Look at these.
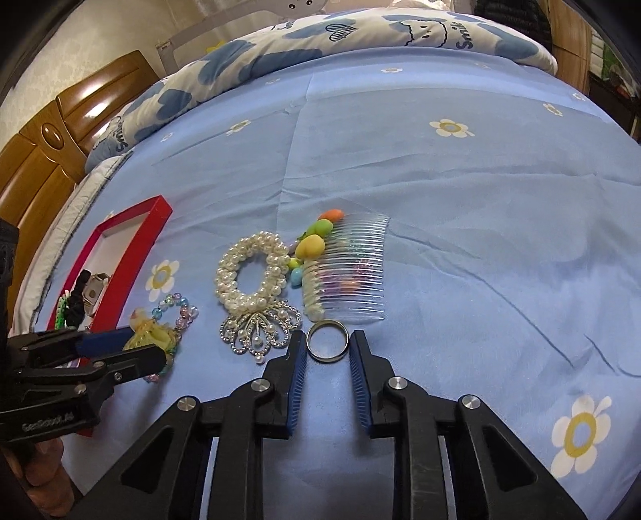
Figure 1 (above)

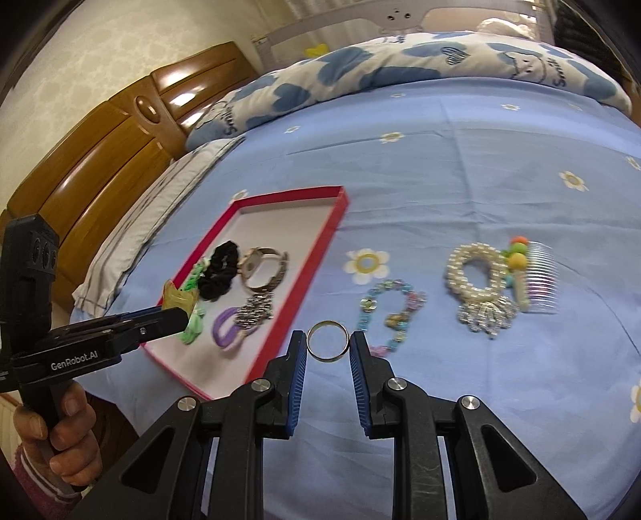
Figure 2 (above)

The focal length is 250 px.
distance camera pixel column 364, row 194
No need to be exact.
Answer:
32 cm or so.
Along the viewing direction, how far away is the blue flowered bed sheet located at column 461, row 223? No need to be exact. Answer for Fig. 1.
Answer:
It's roughly 15 cm from the lens.
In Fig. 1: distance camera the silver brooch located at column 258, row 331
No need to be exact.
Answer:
It's about 14 cm away.
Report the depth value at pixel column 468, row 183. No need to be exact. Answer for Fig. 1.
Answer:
It's about 17 cm away.
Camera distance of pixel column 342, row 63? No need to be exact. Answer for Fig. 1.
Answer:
Its depth is about 48 cm.
